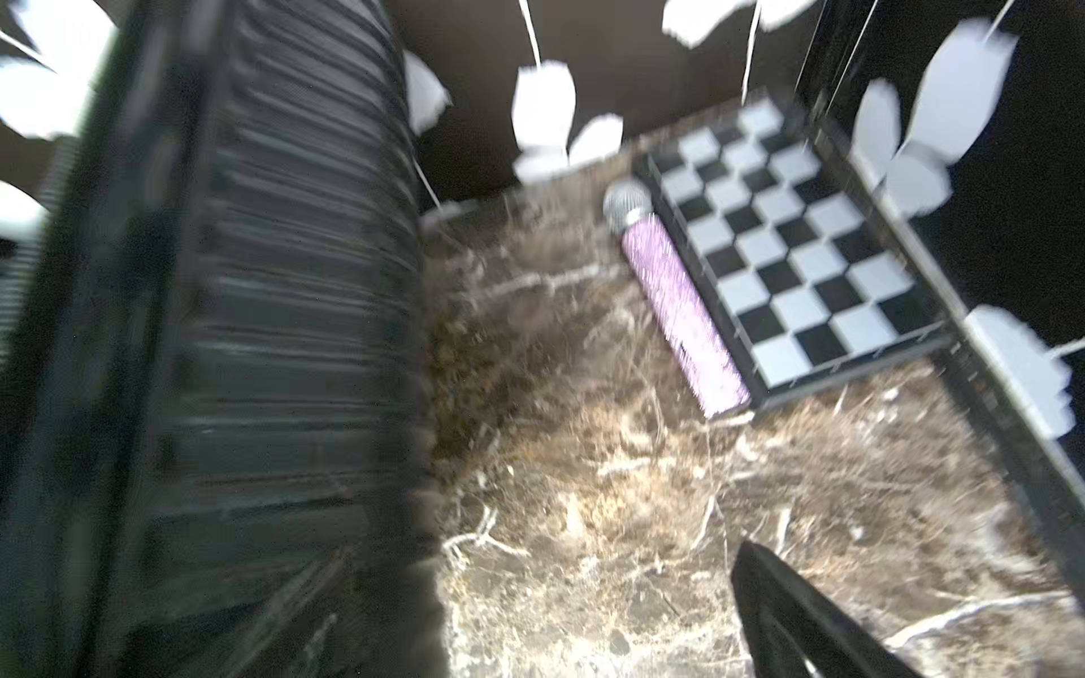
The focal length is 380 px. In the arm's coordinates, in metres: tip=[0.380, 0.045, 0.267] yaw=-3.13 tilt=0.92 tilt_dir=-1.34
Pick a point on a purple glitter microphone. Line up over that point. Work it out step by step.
Purple glitter microphone: pixel (676, 304)
Going straight down, the gripper lands at: (621, 543)
Offset right in the picture ≈ 0.065 m
Offset up in the picture ≈ 0.182 m
Picture right, in the arm's axes = (cos(yaw), sin(yaw)) = (cos(-3.13), sin(-3.13)) = (-1.000, -0.012)
Picture up, in the arm's axes = (-sin(yaw), cos(yaw)) = (0.012, -1.000)
Move = offset right × picture right + offset up × picture up = 0.065 × (-1.000, -0.012) + 0.182 × (0.012, -1.000) = (-0.063, -0.183) m
Target = tip + move = (0.380, 0.045) + (-0.063, -0.183) = (0.317, -0.138) m
Length of the move = √((-0.063)² + (-0.183)²) = 0.194 m
Lined up before moving (within 0.02 m)? 0.194 ≥ 0.02, so no
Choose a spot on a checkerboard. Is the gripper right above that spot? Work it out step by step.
Checkerboard: pixel (787, 247)
Going straight down, the gripper lands at: (621, 543)
Offset right in the picture ≈ 0.166 m
Offset up in the picture ≈ 0.225 m
Picture right, in the arm's axes = (cos(yaw), sin(yaw)) = (cos(-3.13), sin(-3.13)) = (-1.000, -0.012)
Picture up, in the arm's axes = (-sin(yaw), cos(yaw)) = (0.012, -1.000)
Move = offset right × picture right + offset up × picture up = 0.166 × (-1.000, -0.012) + 0.225 × (0.012, -1.000) = (-0.163, -0.227) m
Target = tip + move = (0.380, 0.045) + (-0.163, -0.227) = (0.217, -0.182) m
Length of the move = √((-0.163)² + (-0.227)²) = 0.279 m
Lined up (within 0.02 m)? 0.279 ≥ 0.02, so no
